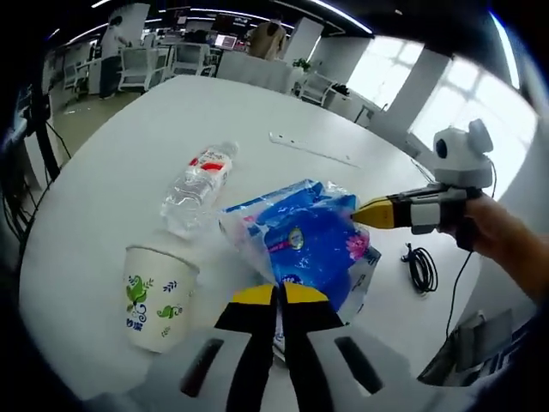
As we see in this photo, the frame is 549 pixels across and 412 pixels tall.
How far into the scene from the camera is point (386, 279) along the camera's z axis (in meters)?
0.26

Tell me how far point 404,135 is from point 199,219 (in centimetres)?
196.7

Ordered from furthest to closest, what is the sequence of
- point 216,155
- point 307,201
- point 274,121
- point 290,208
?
point 274,121 → point 216,155 → point 307,201 → point 290,208

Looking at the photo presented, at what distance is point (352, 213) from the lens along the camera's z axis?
7.36 inches

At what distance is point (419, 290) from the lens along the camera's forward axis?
0.867 ft

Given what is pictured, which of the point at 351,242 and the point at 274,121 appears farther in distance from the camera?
the point at 274,121

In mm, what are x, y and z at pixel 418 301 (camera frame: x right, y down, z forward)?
(280, 197, 243)

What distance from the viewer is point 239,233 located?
13.3 centimetres

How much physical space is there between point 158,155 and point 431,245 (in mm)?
728

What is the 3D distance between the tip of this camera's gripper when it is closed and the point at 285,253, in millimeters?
17

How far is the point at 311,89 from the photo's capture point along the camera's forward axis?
2.70 meters

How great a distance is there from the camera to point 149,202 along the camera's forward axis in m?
0.20

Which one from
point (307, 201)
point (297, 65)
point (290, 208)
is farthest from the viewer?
point (297, 65)

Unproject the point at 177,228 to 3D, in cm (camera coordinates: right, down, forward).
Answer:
(-12.1, 2.9, 18.8)

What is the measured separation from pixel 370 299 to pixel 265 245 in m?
0.21

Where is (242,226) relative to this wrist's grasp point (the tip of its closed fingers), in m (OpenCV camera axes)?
(-0.025, -0.034, 0.007)

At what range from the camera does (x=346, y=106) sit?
2.90 meters

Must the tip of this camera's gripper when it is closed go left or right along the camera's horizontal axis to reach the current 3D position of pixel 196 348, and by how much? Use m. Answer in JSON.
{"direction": "left", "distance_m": 0.028}

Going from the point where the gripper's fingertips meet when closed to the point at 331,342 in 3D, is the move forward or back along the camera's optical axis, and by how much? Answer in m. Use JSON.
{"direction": "back", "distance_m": 0.072}

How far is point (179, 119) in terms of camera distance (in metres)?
0.35

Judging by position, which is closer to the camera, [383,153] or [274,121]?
[274,121]

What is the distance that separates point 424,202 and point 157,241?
288 mm

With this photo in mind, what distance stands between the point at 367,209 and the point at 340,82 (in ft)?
16.50

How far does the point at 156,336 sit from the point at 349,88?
471.1 centimetres

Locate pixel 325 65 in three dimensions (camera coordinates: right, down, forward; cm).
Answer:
(145.1, -437.0, 434.6)

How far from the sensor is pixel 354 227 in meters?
0.18

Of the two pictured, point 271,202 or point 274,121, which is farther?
point 274,121
